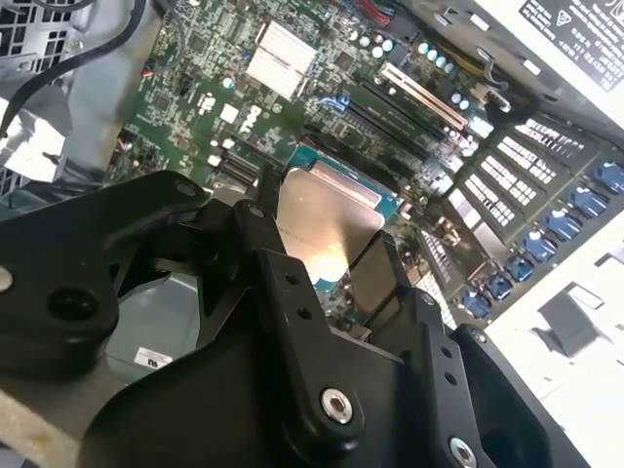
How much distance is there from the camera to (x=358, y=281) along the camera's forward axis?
14.9cm

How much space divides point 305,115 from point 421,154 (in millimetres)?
112

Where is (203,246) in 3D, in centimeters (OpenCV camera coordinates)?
(-2.9, 0.3, 10.3)

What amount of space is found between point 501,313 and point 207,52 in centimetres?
29.8

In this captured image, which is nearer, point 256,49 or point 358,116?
point 256,49

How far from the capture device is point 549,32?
0.174 meters

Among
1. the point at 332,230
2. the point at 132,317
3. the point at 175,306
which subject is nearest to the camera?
the point at 332,230

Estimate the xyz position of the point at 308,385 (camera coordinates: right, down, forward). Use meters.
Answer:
(0.000, 0.025, 0.062)

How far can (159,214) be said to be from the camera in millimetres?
91

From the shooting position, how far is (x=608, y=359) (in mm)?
532

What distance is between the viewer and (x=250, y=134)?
34.4cm

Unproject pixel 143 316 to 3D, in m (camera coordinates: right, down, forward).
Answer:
(-0.158, 0.078, 0.361)

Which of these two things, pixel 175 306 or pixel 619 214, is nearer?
pixel 619 214

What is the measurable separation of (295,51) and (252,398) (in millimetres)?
295

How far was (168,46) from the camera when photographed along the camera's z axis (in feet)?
1.010

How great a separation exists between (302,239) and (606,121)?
183 millimetres

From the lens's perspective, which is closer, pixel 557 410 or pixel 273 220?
pixel 273 220

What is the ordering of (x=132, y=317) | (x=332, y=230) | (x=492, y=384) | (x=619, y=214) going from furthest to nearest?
(x=132, y=317) → (x=619, y=214) → (x=332, y=230) → (x=492, y=384)

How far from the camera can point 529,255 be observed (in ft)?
0.880

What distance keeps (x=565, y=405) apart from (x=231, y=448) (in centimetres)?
70.5

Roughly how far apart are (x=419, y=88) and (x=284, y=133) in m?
0.120

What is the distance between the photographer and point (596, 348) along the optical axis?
31.6 cm

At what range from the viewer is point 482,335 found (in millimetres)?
112
